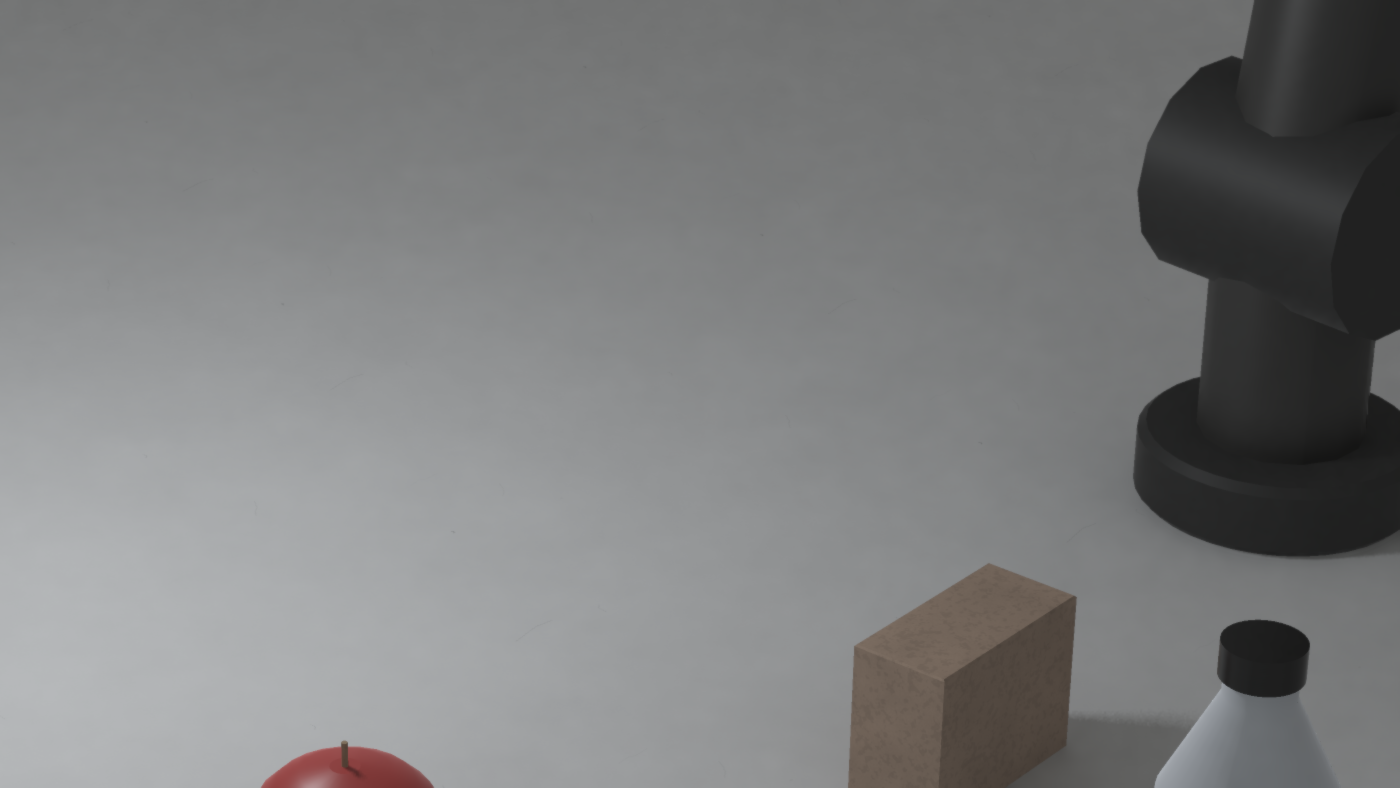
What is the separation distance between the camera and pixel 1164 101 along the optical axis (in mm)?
2293

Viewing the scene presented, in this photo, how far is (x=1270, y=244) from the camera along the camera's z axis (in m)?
1.724

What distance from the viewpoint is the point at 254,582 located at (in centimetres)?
173.5

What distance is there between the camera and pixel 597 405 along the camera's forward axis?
190.6 centimetres

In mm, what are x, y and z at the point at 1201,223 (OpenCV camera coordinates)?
(226, -77, 1751)

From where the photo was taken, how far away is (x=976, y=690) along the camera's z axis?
154.7 cm

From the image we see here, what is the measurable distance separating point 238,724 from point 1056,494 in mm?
425

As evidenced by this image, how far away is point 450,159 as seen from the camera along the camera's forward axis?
2188 millimetres

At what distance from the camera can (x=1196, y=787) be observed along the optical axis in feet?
4.292

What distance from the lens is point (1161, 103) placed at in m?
2.290

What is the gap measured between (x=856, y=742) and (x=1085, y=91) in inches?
32.34

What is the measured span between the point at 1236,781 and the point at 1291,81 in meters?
0.504

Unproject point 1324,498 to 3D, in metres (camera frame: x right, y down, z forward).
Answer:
(0.283, 0.047, 1.763)

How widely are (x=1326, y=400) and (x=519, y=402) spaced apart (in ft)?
1.303

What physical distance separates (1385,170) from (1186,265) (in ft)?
0.382

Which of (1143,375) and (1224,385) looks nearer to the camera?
(1224,385)

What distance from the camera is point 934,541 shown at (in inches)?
70.25

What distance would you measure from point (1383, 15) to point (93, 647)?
0.626 metres

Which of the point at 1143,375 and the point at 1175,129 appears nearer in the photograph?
the point at 1175,129

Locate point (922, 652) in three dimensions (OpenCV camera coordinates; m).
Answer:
(0.088, 0.103, 1.544)
